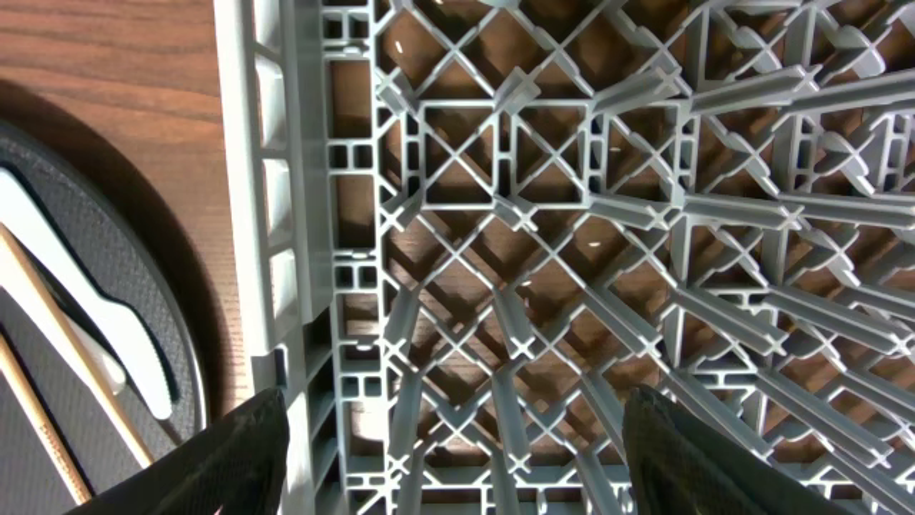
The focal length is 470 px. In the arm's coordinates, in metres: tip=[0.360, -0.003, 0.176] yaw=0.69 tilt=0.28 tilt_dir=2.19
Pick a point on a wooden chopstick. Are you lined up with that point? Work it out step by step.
Wooden chopstick: at (20, 378)
Spot straight below the gripper: (448, 268)
Error right in the image ≈ -0.267 m
Error up in the image ≈ -0.071 m
Image right, in the arm's axes = (cos(yaw), sin(yaw)) = (cos(0.69), sin(0.69)) = (0.771, 0.637)
Image up, in the arm's axes = (-sin(yaw), cos(yaw)) = (-0.637, 0.771)
Move = error right * image right + error up * image up = -0.267 * (0.771, 0.637) + (-0.071) * (-0.637, 0.771) = (-0.161, -0.225) m
Goal = tip + move = (0.360, -0.003) + (-0.161, -0.225) = (0.199, -0.228) m
Length of the move = sqrt((-0.161)^2 + (-0.225)^2) = 0.277 m
Lined up (within 0.02 m)? 0.277 >= 0.02, so no
